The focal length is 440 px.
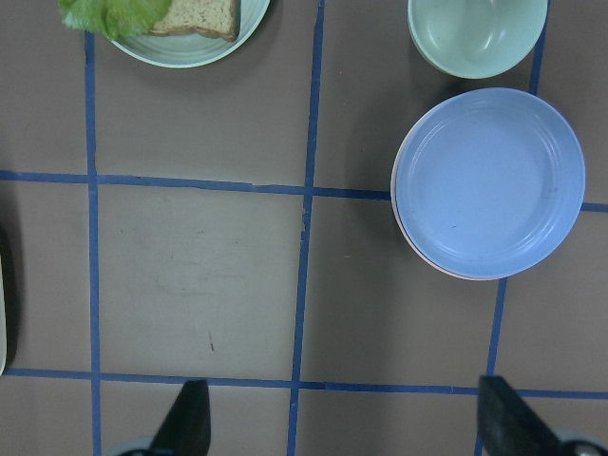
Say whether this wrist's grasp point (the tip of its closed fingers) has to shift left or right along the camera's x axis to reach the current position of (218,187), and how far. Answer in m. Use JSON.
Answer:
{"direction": "left", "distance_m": 0.113}

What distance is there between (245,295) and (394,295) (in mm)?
178

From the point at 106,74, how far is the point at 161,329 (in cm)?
29.3

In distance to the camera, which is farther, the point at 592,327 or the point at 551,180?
the point at 592,327

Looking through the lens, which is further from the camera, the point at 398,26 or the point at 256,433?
the point at 256,433

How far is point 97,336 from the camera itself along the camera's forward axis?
52.3cm

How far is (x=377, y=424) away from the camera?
554 millimetres

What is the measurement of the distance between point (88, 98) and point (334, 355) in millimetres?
406

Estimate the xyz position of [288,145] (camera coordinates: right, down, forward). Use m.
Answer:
(-0.022, -0.091, 0.491)

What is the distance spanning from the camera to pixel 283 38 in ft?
1.54

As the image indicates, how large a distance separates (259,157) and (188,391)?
37.9 centimetres

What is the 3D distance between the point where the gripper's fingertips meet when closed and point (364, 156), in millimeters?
367

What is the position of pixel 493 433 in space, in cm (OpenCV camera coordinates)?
(5.7, 6.3, 13.4)

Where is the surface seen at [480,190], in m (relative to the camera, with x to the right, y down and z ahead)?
(0.195, -0.042, 0.498)

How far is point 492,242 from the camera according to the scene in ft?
1.66

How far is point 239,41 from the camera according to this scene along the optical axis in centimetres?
44.9

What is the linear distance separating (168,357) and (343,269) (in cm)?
23.6

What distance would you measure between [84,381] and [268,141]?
0.37 meters

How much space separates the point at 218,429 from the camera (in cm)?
54.9

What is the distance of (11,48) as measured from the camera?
0.46m

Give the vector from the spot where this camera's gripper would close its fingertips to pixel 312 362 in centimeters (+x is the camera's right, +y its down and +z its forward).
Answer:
(-0.7, 10.7, 37.7)

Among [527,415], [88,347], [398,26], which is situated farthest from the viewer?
[88,347]

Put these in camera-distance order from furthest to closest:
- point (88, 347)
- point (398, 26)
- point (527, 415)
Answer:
point (88, 347), point (398, 26), point (527, 415)

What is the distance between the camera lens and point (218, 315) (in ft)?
1.72

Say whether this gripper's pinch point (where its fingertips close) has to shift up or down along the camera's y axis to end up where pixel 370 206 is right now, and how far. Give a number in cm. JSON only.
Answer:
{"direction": "up", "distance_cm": 8.2}

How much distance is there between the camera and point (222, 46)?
0.46 m
